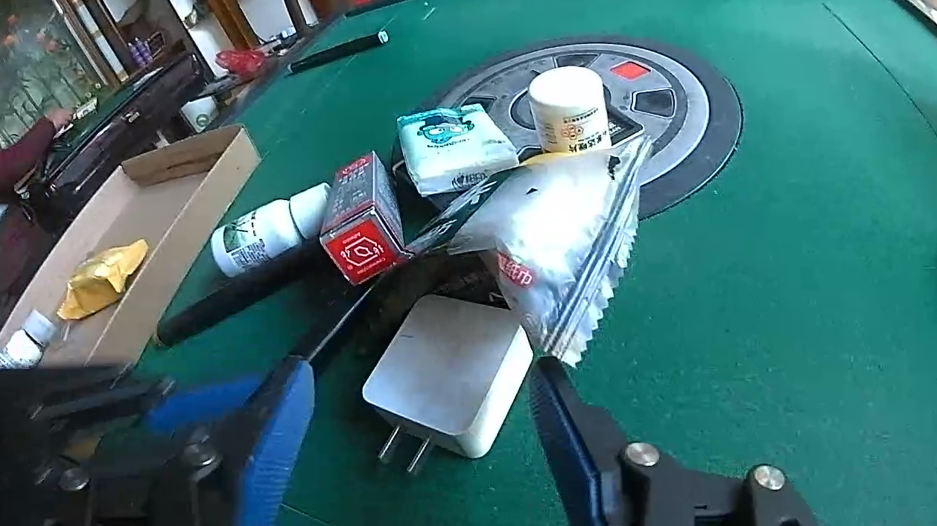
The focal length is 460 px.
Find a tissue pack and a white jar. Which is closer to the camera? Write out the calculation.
Tissue pack: pixel (451, 141), depth ~ 23.7 cm
White jar: pixel (567, 111), depth ~ 17.8 cm
Compare the depths: 17.8 < 23.7
Closer: white jar
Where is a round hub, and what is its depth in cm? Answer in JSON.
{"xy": [687, 103], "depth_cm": 23.2}
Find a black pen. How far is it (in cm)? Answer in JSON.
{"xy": [335, 51], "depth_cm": 53.2}
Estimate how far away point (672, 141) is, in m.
0.215
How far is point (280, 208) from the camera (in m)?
0.254
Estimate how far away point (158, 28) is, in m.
2.786
